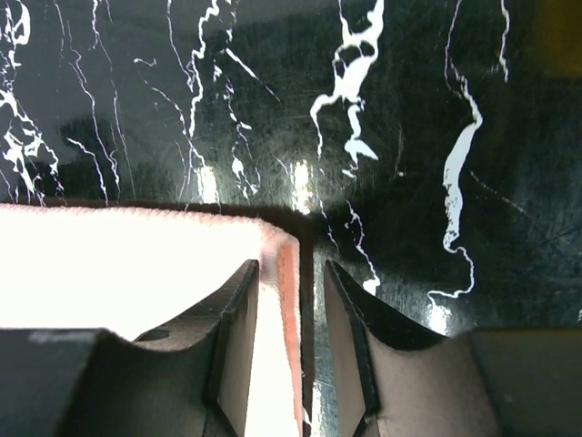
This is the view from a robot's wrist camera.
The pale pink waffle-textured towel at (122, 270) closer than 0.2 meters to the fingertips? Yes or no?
yes
